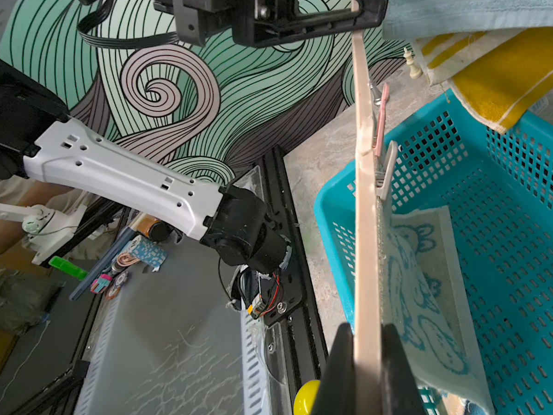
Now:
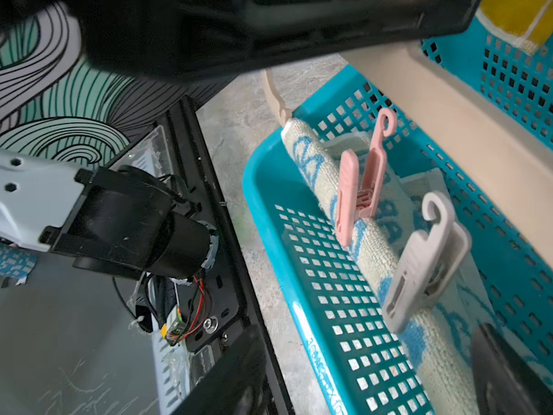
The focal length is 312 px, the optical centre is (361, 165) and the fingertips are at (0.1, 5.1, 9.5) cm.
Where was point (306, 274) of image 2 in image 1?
[351, 274]
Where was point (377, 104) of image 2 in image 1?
[413, 156]
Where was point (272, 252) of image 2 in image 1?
[330, 256]
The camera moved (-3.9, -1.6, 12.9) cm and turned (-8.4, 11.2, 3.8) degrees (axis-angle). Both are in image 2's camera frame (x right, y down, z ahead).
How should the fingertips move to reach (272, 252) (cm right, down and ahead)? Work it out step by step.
In image 1: (330, 256)
Lens distortion: small, but non-square pixels can throw off triangulation
Depth by eye ~ 22.1 cm
Right of the camera ~ -6.4 cm
Down from the camera ~ 5.8 cm
From the fingertips = (right, down, depth) - fingertips = (-6.4, 5.8, 22.1) - (0.1, 5.1, 9.5) = (-6.5, 0.7, 12.6) cm
Between the fingers? no
